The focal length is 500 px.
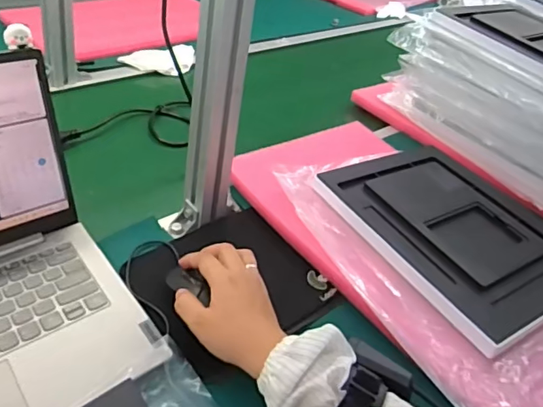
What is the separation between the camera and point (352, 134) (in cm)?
82.9

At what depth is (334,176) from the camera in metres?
0.70

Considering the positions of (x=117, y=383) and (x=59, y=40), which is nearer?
(x=117, y=383)

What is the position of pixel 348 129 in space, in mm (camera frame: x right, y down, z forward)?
(134, -130, 854)

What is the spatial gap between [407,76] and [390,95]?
0.170 feet

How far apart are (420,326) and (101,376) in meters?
0.32

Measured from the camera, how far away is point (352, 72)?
3.298ft

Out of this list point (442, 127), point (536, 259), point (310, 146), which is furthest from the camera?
point (442, 127)

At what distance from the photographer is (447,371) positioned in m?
0.51

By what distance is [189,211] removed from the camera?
0.64m

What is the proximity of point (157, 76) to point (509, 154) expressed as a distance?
675mm

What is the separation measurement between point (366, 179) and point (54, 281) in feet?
1.37

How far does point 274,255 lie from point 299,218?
0.06m

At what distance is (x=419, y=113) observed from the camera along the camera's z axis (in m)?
0.91

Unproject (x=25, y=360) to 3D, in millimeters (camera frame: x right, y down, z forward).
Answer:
(-213, 133, 461)

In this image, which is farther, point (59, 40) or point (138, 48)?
point (138, 48)

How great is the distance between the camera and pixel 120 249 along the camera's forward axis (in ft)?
1.91

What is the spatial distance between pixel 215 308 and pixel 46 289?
0.18m

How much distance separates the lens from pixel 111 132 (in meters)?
0.79

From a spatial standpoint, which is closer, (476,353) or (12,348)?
(12,348)

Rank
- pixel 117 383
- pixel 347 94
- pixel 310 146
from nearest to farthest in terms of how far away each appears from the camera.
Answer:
1. pixel 117 383
2. pixel 310 146
3. pixel 347 94

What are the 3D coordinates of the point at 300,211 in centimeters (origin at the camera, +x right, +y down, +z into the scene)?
(3.8, 0.8, 65.5)

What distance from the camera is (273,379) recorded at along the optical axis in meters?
0.45
